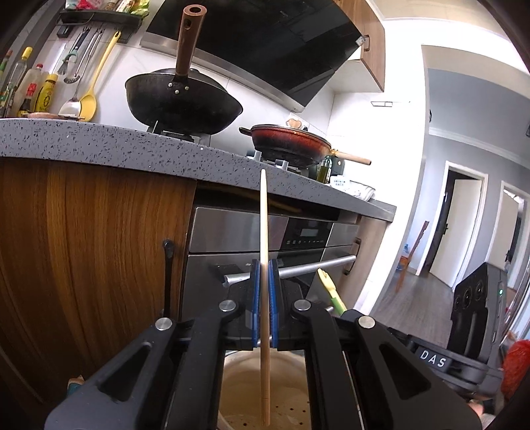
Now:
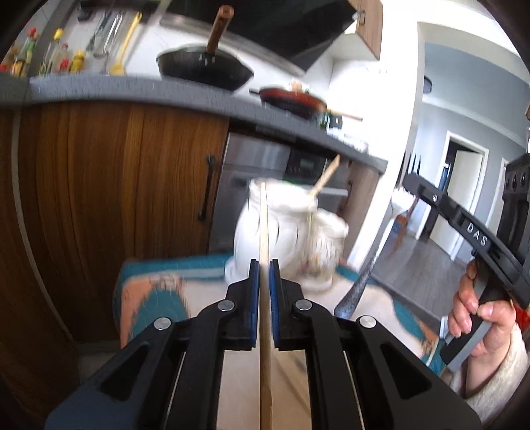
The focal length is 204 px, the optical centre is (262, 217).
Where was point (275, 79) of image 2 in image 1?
[270, 115]
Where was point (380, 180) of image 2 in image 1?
[387, 228]
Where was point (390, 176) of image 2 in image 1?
[398, 225]
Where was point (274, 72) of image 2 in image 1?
[269, 107]
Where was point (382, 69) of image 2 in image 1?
[387, 102]
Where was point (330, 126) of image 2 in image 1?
[332, 172]
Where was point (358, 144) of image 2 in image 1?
[364, 191]
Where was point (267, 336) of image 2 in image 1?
on the gripper
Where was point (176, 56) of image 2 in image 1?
[142, 82]
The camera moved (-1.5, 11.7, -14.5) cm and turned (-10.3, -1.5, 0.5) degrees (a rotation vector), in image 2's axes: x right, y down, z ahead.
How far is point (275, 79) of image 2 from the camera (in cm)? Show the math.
In image 1: (270, 115)
Lens distortion: too large to triangulate
Depth by eye: about 101.0 cm
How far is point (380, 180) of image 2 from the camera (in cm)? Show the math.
In image 1: (387, 228)
Lens distortion: too large to triangulate
Depth by eye: about 109.4 cm
